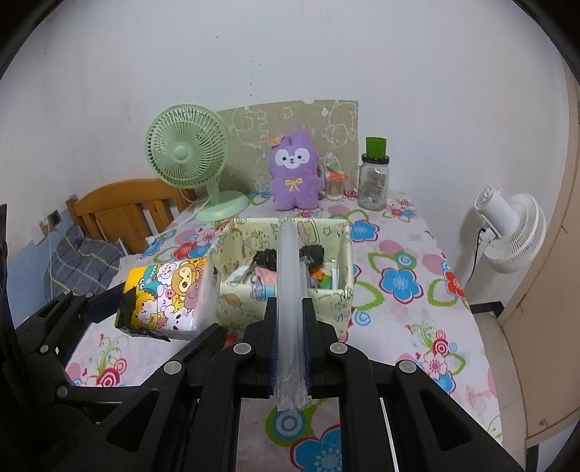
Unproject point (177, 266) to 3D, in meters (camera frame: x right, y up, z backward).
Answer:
(-0.072, -0.011, -0.131)

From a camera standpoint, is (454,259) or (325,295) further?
(454,259)

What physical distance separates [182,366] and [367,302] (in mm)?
308

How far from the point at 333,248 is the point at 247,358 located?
0.304 metres

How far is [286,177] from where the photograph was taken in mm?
553

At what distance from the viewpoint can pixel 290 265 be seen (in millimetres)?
114

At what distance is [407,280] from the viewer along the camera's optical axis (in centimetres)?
34.8

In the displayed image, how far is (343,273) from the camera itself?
0.269 metres

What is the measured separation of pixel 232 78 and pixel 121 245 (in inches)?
35.56

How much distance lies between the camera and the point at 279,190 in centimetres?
56.5

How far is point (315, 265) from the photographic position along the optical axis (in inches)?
12.91

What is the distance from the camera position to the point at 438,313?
283 millimetres

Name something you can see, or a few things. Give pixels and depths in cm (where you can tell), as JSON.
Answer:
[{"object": "clear plastic lid", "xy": [288, 276]}, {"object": "floral tablecloth", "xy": [399, 320], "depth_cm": 28.9}, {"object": "storage box", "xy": [250, 305], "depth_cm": 25.0}, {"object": "purple plush rabbit", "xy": [294, 171], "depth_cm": 54.7}]

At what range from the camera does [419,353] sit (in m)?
0.240

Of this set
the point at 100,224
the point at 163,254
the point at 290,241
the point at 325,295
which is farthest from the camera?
the point at 100,224

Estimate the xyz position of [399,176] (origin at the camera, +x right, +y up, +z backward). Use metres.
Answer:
(0.349, 0.227, -0.615)

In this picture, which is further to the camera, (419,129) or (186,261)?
(419,129)

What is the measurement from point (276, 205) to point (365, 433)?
574 millimetres
